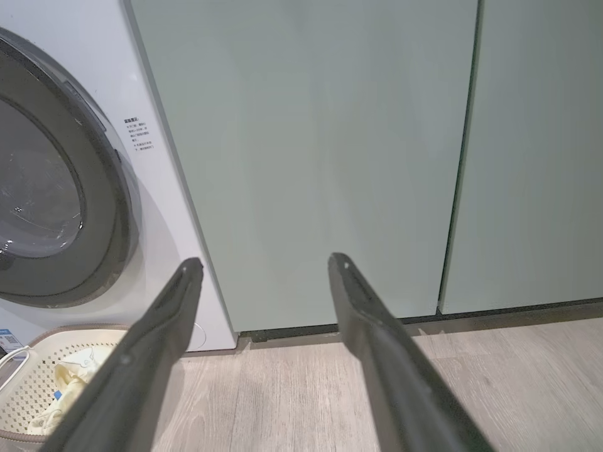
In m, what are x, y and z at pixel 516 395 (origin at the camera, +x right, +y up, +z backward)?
(0.385, -0.305, -0.578)

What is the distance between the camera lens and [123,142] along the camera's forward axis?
42.7 cm

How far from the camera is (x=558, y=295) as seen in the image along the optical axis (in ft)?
2.07

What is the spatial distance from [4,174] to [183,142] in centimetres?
34.6

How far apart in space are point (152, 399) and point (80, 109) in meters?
0.44

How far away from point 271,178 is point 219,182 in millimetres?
82

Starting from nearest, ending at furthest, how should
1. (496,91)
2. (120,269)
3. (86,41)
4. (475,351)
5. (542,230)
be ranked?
1. (86,41)
2. (496,91)
3. (120,269)
4. (542,230)
5. (475,351)

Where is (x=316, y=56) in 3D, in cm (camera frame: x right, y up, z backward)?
(1.9, 21.6, -39.0)

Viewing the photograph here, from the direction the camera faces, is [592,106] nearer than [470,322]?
Yes

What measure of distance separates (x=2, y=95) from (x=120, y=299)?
0.40m

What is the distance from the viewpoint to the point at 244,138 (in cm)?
43.5

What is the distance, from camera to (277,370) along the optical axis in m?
0.65

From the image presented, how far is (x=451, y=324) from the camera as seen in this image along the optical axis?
2.389ft

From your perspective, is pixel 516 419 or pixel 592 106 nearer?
pixel 592 106

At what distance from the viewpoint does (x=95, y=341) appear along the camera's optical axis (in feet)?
2.02

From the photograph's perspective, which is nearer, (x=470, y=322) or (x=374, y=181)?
(x=374, y=181)

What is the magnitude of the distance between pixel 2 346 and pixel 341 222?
882 millimetres

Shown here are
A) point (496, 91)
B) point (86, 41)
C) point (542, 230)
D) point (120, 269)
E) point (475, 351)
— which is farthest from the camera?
point (475, 351)

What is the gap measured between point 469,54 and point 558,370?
59.8cm

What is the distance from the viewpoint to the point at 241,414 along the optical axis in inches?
22.60

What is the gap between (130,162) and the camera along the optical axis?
1.446 ft

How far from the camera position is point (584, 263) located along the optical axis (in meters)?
0.59

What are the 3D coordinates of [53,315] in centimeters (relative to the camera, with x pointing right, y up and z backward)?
(-54.2, -19.8, -60.3)
